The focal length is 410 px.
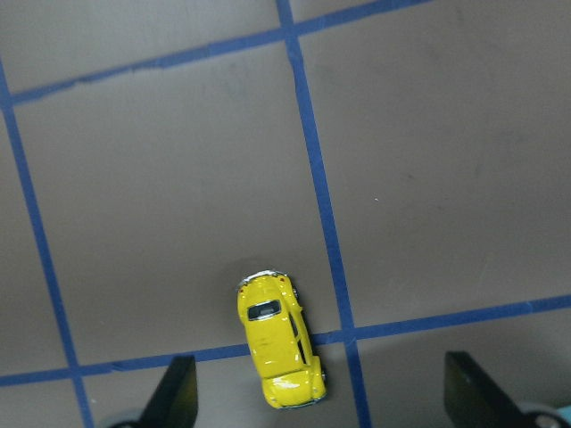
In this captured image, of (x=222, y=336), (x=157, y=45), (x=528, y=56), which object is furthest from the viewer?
(x=222, y=336)

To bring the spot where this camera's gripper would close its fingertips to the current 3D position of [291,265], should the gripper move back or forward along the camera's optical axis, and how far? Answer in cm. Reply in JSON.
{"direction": "forward", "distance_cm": 16.8}

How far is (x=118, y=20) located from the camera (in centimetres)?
32.2

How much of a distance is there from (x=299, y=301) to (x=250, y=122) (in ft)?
0.48

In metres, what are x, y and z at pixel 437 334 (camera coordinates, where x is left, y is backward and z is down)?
(-0.113, -0.319, 0.096)

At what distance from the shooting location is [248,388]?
34.4 cm

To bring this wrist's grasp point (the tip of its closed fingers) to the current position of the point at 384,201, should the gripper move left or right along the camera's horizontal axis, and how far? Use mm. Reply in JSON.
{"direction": "right", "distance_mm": 60}

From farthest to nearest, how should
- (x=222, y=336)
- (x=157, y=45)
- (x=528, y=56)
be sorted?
(x=222, y=336)
(x=157, y=45)
(x=528, y=56)

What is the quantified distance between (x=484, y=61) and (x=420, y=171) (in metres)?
0.09

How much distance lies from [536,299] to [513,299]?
1.7 centimetres

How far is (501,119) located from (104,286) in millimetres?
339

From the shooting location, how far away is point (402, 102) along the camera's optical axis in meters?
0.30

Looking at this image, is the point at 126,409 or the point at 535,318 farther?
the point at 126,409

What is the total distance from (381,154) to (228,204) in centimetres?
12.4

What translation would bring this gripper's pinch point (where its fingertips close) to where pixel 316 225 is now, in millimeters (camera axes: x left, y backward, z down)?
(-9, -162, -49)

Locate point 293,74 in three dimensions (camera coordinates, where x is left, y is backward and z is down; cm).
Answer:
(-0.2, -31.0, -10.3)

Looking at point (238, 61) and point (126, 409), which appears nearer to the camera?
point (238, 61)

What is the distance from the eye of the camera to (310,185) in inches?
12.52

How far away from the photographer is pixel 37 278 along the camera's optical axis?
353 millimetres

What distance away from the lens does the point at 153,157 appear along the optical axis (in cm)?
33.0

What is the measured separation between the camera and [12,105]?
0.34m

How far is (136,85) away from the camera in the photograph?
1.067ft

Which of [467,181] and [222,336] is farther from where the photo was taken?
[222,336]

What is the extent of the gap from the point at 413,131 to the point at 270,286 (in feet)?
0.52

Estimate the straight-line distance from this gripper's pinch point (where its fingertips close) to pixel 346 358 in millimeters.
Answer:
184

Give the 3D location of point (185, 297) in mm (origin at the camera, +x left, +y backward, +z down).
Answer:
(87, -340, 71)

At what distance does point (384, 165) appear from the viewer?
1.016ft
